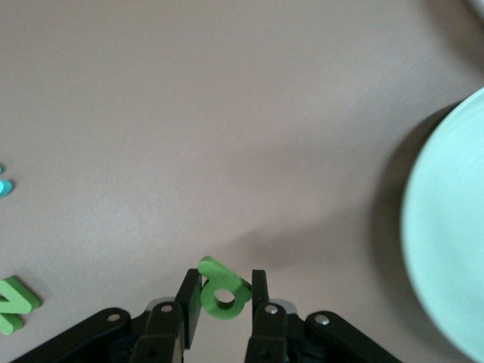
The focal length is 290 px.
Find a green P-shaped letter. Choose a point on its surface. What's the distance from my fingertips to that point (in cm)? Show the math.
Where the fingertips would meet: at (225, 295), depth ≈ 16.4 cm
Green P-shaped letter: at (221, 277), depth ≈ 15.1 cm
Ahead = object depth - fingertip depth = 15.1 - 16.4 = -1.3 cm
Right of the fingertips ≈ -0.2 cm
Down from the fingertips ≈ -1.4 cm
Total distance = √(ahead² + right² + down²) = √((-1.3)² + (-0.2)² + (-1.4)²) = 1.9 cm
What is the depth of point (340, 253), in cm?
20.3
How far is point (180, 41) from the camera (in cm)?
20.5
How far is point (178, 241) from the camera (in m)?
0.207
